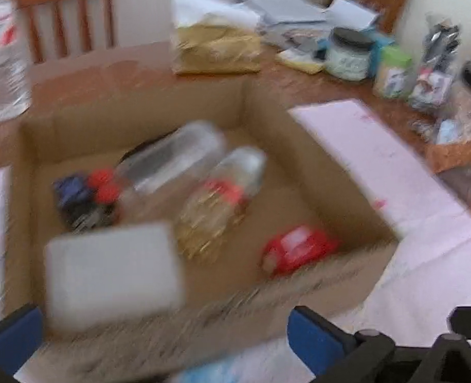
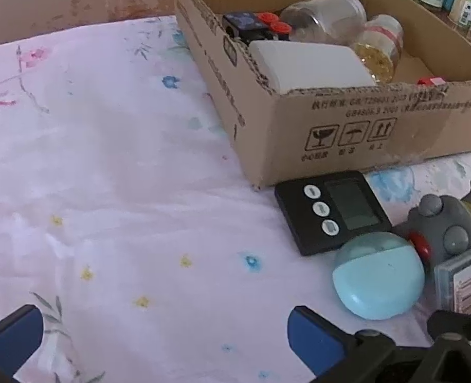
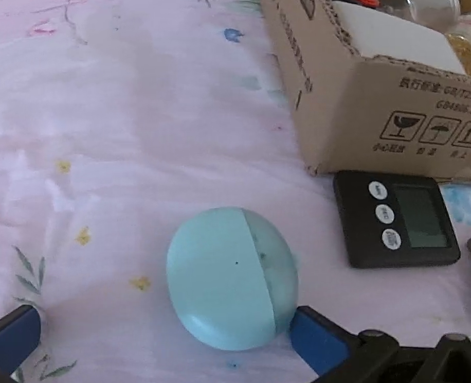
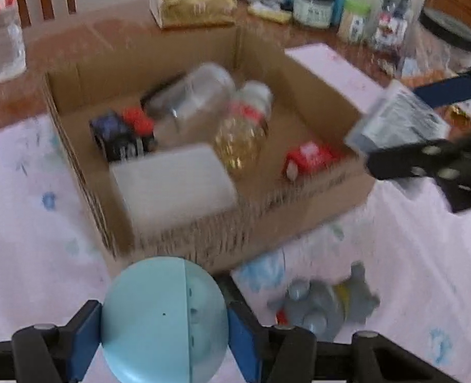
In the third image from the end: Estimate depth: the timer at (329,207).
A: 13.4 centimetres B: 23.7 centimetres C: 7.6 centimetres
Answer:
B: 23.7 centimetres
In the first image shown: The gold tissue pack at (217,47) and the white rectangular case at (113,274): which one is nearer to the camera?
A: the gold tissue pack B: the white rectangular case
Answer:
B: the white rectangular case
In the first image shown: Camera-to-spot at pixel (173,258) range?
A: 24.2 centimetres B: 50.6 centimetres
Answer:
A: 24.2 centimetres
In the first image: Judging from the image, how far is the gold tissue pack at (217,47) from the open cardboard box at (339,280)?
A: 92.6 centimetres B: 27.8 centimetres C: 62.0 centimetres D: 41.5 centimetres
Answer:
D: 41.5 centimetres
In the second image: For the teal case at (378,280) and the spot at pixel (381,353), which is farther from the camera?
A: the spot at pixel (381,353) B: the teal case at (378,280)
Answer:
B: the teal case at (378,280)
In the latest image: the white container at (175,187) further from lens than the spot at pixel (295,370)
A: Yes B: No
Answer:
A: Yes
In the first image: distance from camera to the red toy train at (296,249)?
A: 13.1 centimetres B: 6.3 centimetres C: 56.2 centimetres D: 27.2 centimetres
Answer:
D: 27.2 centimetres
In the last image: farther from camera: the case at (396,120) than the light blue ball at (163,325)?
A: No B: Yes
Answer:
B: Yes
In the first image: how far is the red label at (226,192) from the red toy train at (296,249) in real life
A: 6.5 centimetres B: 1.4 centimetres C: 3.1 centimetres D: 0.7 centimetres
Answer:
A: 6.5 centimetres
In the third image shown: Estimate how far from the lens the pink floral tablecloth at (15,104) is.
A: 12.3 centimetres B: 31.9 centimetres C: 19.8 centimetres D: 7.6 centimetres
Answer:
C: 19.8 centimetres
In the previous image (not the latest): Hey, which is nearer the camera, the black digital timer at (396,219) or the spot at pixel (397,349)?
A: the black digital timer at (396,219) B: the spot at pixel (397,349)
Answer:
B: the spot at pixel (397,349)
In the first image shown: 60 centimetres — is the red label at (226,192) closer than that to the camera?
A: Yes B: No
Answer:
A: Yes
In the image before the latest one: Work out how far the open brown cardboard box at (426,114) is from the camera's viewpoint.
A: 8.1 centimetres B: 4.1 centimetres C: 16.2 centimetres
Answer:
C: 16.2 centimetres
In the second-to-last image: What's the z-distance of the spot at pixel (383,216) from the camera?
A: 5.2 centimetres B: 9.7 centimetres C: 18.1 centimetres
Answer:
C: 18.1 centimetres
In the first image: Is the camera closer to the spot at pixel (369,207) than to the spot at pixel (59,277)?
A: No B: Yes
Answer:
A: No
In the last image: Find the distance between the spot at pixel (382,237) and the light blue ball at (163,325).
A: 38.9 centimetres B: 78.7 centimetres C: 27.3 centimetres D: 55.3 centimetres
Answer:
C: 27.3 centimetres
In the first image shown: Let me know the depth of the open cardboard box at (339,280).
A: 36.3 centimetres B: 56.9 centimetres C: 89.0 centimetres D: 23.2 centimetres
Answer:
D: 23.2 centimetres
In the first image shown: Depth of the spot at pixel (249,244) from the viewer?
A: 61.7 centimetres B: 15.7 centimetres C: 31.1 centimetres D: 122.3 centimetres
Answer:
C: 31.1 centimetres
